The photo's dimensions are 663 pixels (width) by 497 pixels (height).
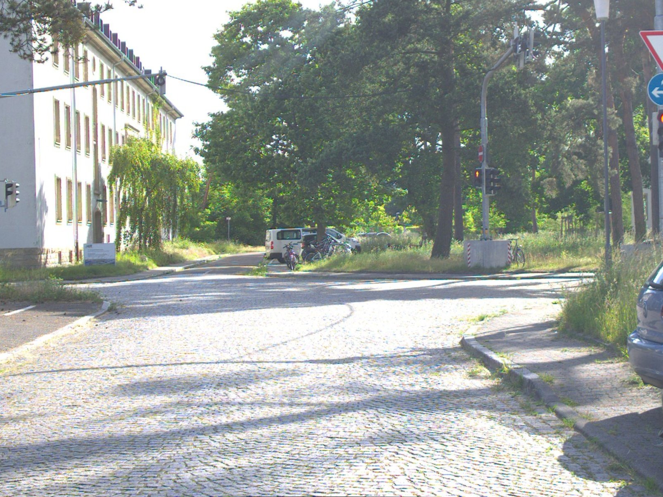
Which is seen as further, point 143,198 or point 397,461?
point 143,198

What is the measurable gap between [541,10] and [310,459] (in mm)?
39703

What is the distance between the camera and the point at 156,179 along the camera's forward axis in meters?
77.5

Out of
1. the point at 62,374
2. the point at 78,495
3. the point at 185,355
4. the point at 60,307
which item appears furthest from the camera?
the point at 60,307

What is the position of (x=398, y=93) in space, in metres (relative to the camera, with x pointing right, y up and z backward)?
(2.53, 5.79, -53.40)

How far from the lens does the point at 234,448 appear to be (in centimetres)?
1008

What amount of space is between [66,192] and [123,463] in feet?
177

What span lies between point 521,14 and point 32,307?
24.4 meters

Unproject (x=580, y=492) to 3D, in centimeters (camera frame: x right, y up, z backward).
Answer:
(153, -148, -872)

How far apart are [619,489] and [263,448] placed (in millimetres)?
2571

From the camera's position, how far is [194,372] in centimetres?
1577

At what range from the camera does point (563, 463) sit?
976cm

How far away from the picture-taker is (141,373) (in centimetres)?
1600

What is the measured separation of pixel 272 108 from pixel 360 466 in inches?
2260

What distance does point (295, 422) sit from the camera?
1161 centimetres

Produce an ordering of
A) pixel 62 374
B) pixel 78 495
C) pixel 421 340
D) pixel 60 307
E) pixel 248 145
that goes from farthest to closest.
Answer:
1. pixel 248 145
2. pixel 60 307
3. pixel 421 340
4. pixel 62 374
5. pixel 78 495

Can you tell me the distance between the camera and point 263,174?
6650cm

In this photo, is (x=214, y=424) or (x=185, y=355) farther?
(x=185, y=355)

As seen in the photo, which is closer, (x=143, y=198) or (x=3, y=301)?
(x=3, y=301)

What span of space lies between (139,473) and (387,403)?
407 centimetres

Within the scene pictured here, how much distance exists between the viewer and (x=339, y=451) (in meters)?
9.91

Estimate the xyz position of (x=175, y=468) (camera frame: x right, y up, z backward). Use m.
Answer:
(-1.02, -1.42, -9.26)

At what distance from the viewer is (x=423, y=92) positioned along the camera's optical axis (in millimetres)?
51714
